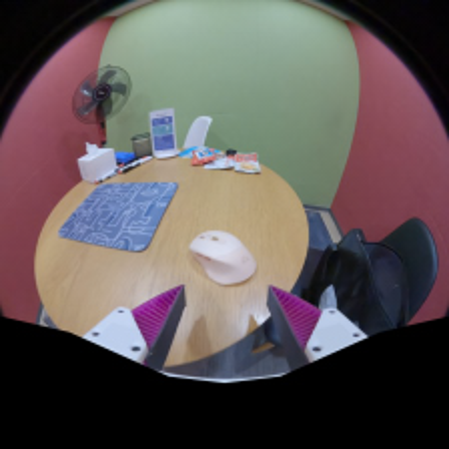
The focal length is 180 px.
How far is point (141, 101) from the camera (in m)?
1.07
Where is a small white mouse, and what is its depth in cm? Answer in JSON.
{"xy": [223, 257], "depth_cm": 24.0}
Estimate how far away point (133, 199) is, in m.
0.40
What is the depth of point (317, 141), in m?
1.21
